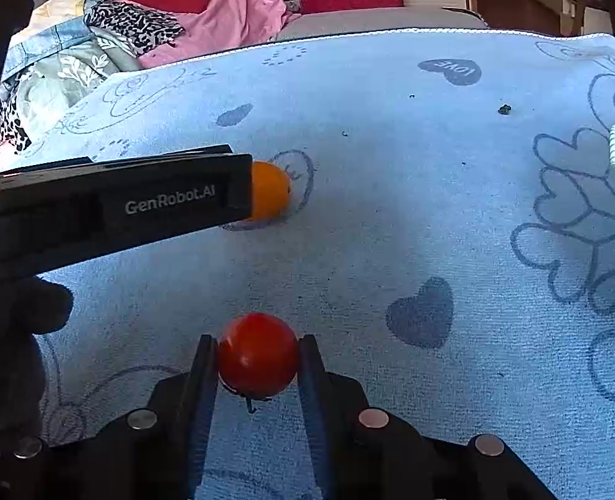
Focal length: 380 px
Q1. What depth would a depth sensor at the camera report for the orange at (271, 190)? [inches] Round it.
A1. 8 inches

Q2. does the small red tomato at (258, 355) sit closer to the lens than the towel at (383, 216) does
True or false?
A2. true

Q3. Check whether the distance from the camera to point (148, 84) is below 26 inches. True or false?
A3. true

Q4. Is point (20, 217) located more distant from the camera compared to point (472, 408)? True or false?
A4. false

